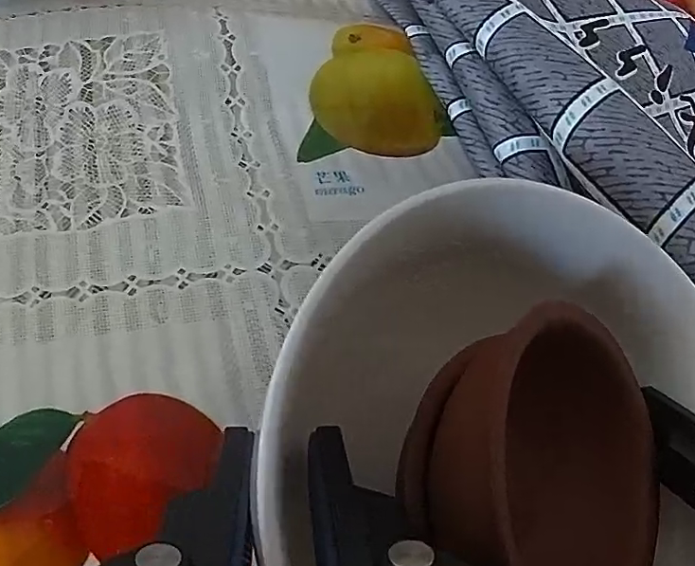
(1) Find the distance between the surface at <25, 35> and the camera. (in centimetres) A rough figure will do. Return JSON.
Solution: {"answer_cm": 18}
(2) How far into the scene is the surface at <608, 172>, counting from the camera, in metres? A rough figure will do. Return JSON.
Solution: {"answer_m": 0.16}
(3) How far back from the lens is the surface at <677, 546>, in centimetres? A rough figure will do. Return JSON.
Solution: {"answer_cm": 12}
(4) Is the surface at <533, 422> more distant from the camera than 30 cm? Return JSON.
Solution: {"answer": false}
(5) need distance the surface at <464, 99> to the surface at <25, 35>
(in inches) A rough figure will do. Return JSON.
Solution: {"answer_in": 7}
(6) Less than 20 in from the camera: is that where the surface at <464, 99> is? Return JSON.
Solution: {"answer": true}
